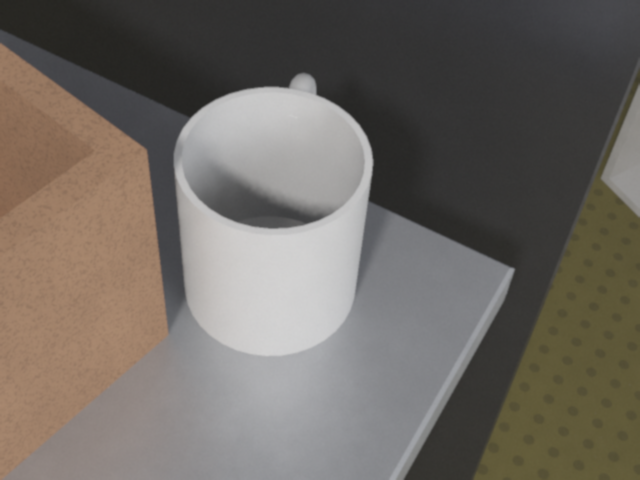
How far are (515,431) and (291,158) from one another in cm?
107.4

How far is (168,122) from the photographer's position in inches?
20.88

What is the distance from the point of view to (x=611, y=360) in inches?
60.10

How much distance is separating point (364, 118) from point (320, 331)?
0.631 ft

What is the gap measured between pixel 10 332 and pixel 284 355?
13.3 centimetres

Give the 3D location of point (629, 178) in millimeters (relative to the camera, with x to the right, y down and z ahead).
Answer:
(521, -104, 1731)

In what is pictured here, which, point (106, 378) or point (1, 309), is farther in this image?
point (106, 378)

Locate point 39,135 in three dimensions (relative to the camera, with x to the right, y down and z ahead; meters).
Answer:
(-0.104, -0.039, 0.381)

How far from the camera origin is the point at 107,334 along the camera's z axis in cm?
40.9

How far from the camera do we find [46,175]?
40.0 cm

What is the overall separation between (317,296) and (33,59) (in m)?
0.23

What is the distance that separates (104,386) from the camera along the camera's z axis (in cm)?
43.2

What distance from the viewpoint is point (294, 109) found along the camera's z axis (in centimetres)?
43.3

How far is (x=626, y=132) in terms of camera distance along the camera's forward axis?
1644mm

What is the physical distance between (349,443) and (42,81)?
0.19 meters

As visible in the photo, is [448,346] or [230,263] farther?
[448,346]

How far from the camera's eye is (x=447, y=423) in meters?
0.80

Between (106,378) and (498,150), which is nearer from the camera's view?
(106,378)

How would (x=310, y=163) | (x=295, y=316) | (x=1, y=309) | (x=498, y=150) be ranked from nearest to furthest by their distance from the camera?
1. (x=1, y=309)
2. (x=295, y=316)
3. (x=310, y=163)
4. (x=498, y=150)

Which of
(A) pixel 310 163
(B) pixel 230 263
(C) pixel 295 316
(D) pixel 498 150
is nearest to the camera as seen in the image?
(B) pixel 230 263

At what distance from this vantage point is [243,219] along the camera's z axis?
0.49 m

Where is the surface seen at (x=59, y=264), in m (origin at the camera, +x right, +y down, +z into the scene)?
(-0.090, 0.008, 0.355)

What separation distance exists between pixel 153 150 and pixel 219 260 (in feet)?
0.44
